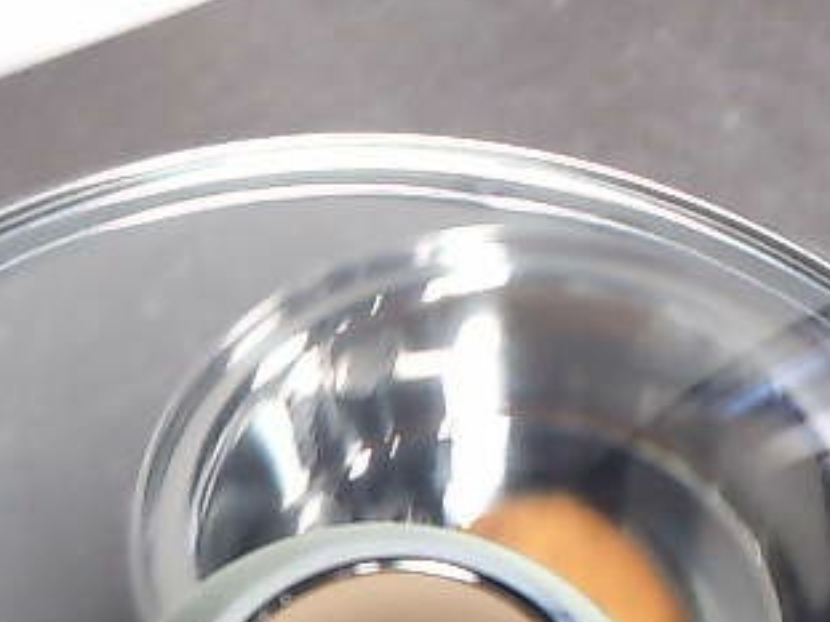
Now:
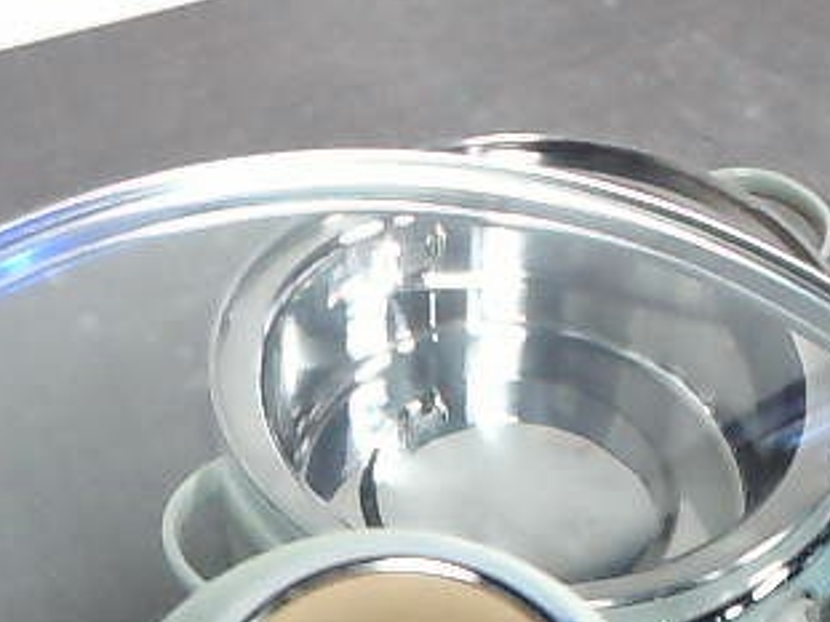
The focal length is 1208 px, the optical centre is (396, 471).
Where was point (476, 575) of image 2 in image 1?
moved
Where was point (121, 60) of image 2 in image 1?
[19, 119]
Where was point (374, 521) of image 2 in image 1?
out of view
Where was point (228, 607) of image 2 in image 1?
moved
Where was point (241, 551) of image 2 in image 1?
out of view
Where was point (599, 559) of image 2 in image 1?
out of view
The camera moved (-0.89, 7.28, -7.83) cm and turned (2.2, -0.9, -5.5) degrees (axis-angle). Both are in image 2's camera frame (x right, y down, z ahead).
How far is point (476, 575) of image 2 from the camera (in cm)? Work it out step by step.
In image 1: it moved, so can't triangulate
Depth by eye ≈ 11.5 cm
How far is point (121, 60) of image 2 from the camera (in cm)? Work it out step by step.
In image 1: (19, 119)
Lens distortion: small
Without the rotation = (19, 119) rotated by (-2.2, 0.9, 5.5) degrees = (76, 137)
Parallax in y = 137 − 60 = 77 px
Pixels from centre = 137 − 471 = -334 px
Depth = (focal length × move down − pixels from centre × move ahead) / parallax = (1208 × 7.28 − (-334) × (-7.83)) / 77 = (8794.24 − 2615.22) / 77 = 6179.02 / 77 = 80.2 cm
